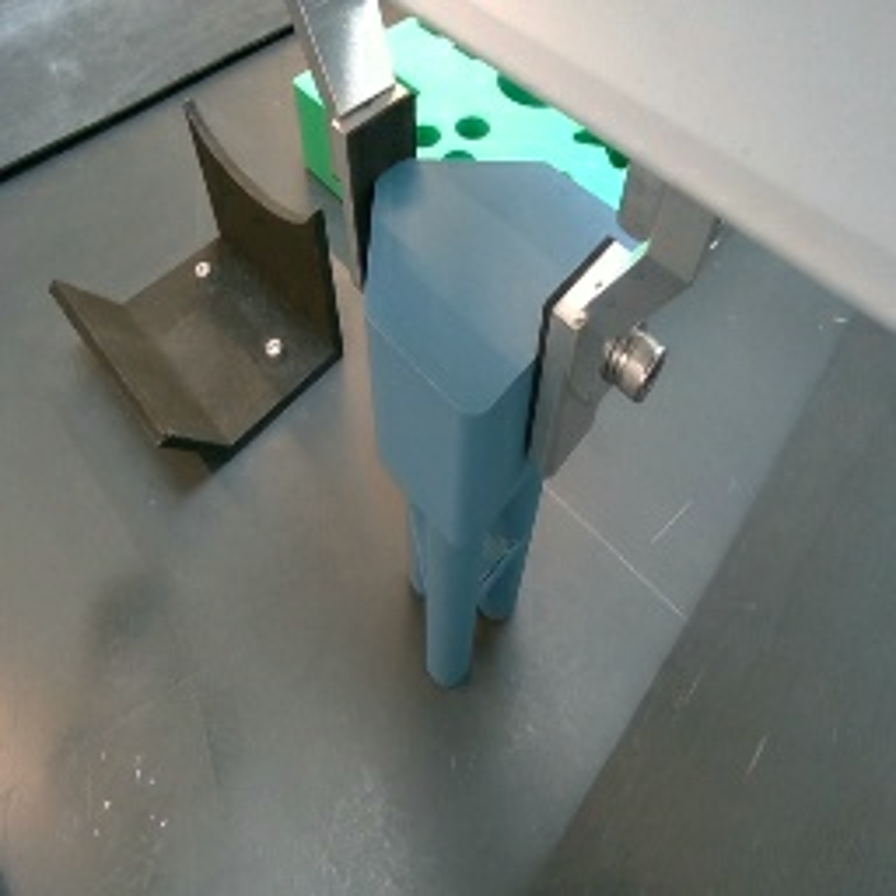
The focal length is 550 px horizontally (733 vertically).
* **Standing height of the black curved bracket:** 0.06 metres
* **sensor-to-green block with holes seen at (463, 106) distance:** 0.35 metres
